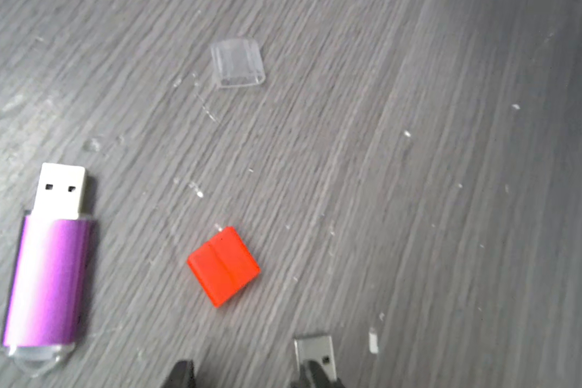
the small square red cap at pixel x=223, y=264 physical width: 16 mm
